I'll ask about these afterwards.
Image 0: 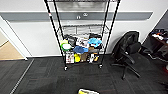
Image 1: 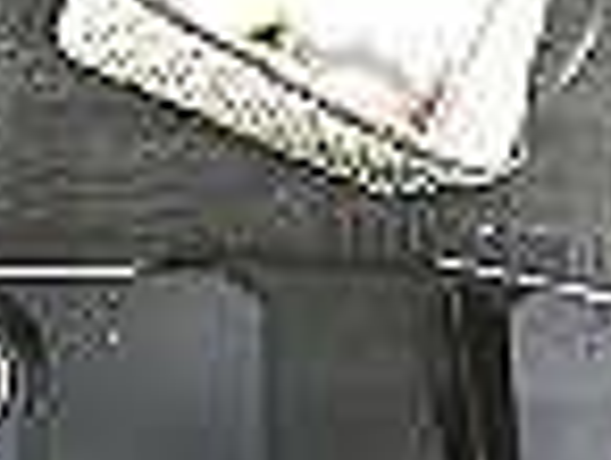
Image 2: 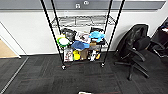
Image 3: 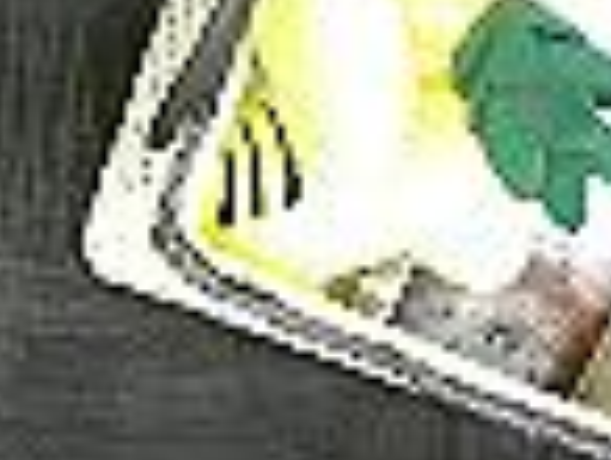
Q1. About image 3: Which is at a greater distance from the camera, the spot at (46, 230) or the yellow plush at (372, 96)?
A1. the spot at (46, 230)

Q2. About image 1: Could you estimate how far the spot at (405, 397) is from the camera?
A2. 21.0 in

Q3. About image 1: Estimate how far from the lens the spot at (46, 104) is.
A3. 25.6 in

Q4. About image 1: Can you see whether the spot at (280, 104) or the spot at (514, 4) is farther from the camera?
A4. the spot at (514, 4)

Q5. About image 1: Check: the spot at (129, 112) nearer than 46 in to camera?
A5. yes

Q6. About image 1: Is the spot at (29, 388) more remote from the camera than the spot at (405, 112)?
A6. no

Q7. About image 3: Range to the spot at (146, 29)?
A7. 19.2 in

